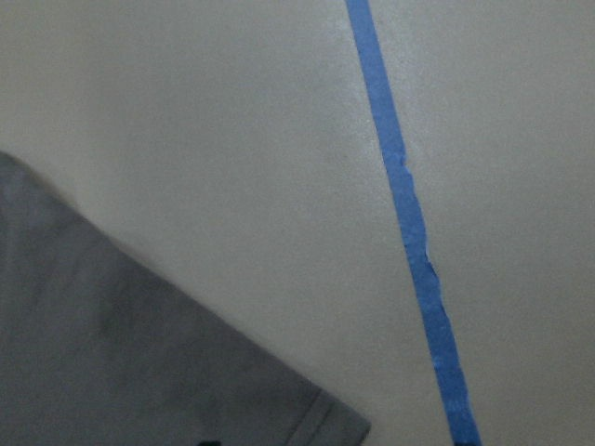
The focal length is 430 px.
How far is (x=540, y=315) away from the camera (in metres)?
0.162

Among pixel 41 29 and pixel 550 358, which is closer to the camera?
pixel 550 358

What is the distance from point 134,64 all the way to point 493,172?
0.179 meters

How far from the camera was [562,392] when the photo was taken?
0.156m

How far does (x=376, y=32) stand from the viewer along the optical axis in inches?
7.82

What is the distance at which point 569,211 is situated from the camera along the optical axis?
0.169 metres

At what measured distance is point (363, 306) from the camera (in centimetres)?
17.4

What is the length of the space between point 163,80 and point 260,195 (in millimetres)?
80

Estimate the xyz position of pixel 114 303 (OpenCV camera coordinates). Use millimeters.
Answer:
(-82, 37, 192)

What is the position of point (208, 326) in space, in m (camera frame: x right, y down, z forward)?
(-0.038, 0.045, 0.183)

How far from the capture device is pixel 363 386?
16.8 centimetres

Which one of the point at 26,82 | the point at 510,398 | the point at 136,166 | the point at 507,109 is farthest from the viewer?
the point at 26,82

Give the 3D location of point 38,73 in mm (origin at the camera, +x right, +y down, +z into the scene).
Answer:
(-138, -78, 227)

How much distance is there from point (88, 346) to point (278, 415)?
89 mm

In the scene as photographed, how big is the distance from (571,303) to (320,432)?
107 millimetres

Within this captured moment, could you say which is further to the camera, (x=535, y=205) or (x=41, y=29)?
(x=41, y=29)

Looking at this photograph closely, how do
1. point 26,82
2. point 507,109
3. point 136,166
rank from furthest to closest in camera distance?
point 26,82
point 136,166
point 507,109

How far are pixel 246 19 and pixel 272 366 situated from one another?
6.47 inches

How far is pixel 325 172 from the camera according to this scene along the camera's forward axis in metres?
0.189

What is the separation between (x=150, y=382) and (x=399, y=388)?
103 mm

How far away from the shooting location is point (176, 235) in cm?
19.4

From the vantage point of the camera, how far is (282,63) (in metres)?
0.204

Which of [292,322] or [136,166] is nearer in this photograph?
[292,322]
